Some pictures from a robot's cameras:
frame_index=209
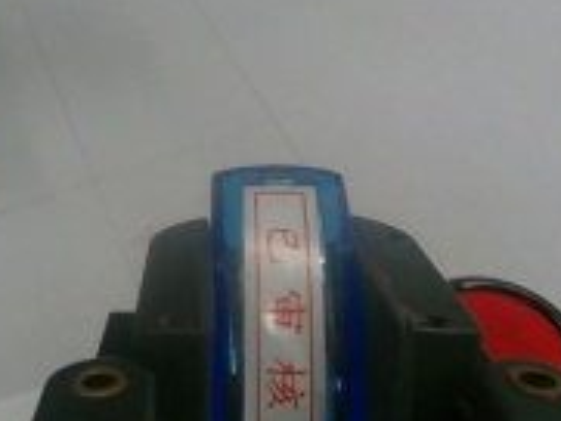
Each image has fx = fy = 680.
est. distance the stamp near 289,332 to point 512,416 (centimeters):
2.8
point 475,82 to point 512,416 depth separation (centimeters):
28.5
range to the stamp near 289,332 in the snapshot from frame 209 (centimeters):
8.3
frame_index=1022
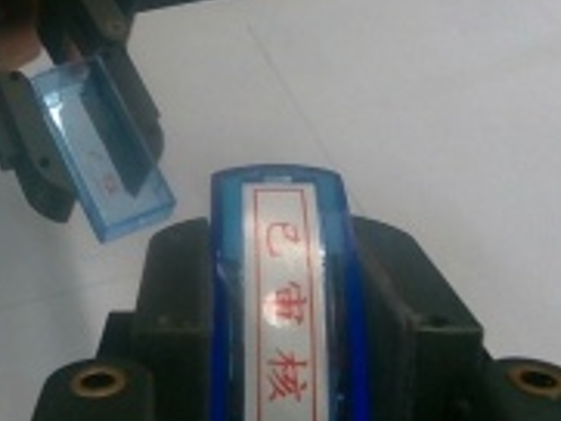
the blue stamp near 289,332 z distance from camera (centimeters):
8.5
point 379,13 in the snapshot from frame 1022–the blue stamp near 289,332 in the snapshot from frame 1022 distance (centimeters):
43.4
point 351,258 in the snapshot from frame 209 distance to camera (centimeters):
9.0
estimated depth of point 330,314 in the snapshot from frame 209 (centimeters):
8.6
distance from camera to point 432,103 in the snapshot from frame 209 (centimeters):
34.1
